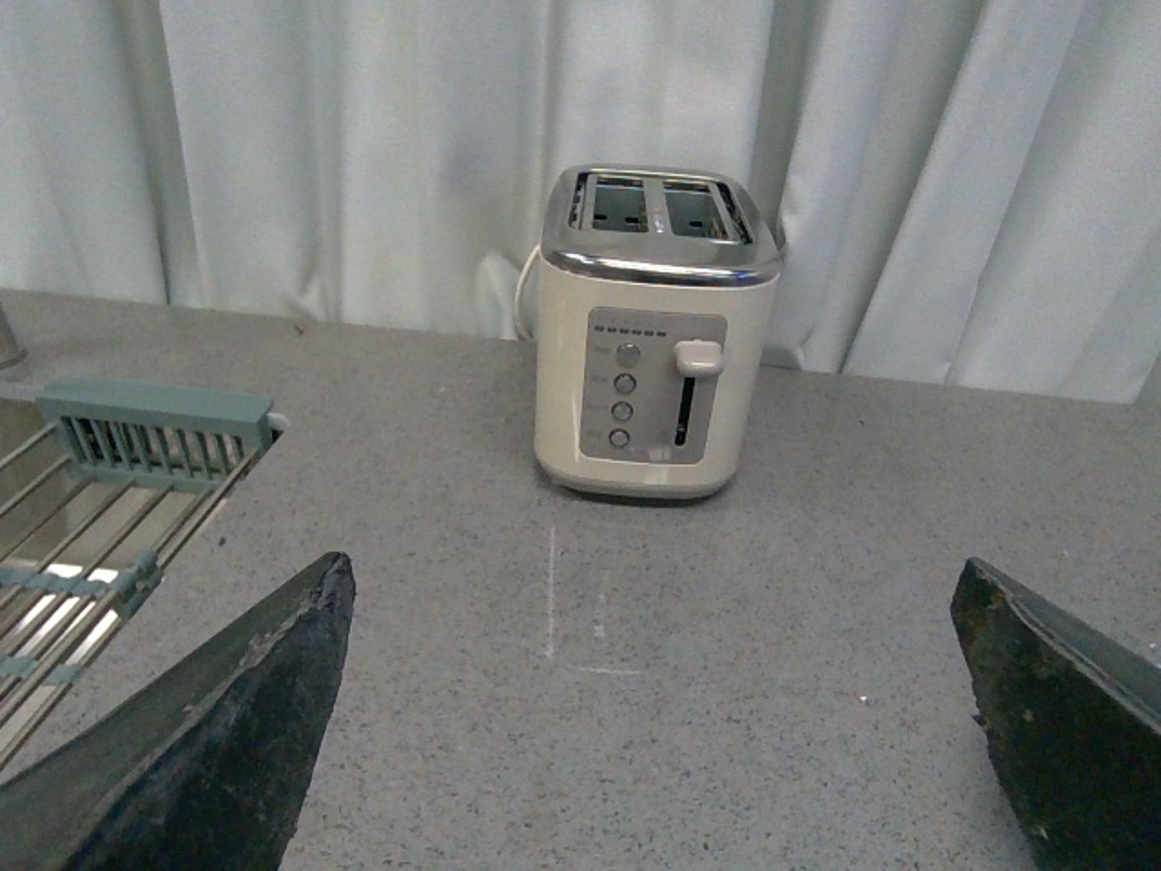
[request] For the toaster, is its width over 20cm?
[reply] Nope
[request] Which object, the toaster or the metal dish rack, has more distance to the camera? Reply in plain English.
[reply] The metal dish rack is deeper.
